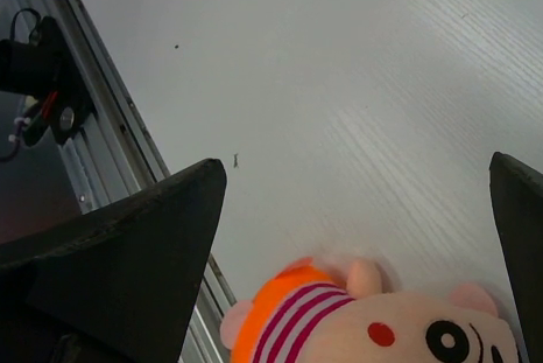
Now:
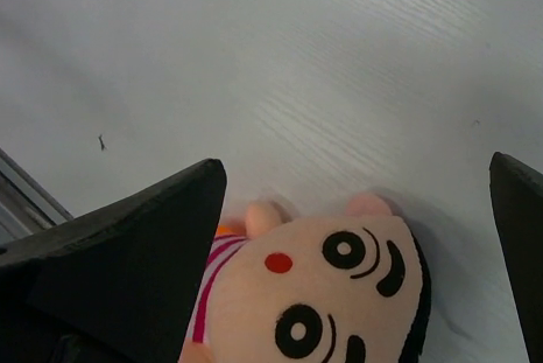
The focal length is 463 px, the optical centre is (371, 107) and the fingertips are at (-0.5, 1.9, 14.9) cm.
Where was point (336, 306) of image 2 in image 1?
out of view
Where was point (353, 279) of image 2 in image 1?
out of view
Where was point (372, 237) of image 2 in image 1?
[477, 337]
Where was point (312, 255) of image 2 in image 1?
[416, 337]
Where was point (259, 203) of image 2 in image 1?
[364, 261]
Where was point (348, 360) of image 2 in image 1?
out of view
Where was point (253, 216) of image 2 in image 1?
[357, 273]
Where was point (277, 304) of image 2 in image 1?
out of view
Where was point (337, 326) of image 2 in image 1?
out of view
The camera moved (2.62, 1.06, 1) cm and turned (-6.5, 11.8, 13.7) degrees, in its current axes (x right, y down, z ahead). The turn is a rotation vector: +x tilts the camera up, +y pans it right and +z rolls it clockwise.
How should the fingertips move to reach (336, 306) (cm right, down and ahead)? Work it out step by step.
In image 1: out of view, so can't triangulate
Estimated depth: about 21.0 cm
Right of the camera = (x - centre x) * depth / focal length = (336 - 371) * 21.0 / 463 = -1.6 cm
Down from the camera = (y - centre y) * depth / focal length = (306 - 107) * 21.0 / 463 = 9.0 cm
From the fingertips = (right, down, depth) - fingertips = (-1.6, 9.0, 21.0) - (-0.5, 1.9, 14.9) = (-1.1, 7.1, 6.1) cm
Between the fingers? no
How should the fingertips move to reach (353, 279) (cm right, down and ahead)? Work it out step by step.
In image 1: out of view, so can't triangulate
Estimated depth: about 21.9 cm
Right of the camera = (x - centre x) * depth / focal length = (353 - 371) * 21.9 / 463 = -0.9 cm
Down from the camera = (y - centre y) * depth / focal length = (279 - 107) * 21.9 / 463 = 8.1 cm
From the fingertips = (right, down, depth) - fingertips = (-0.9, 8.1, 21.9) - (-0.5, 1.9, 14.9) = (-0.4, 6.2, 7.0) cm
Between the fingers? no
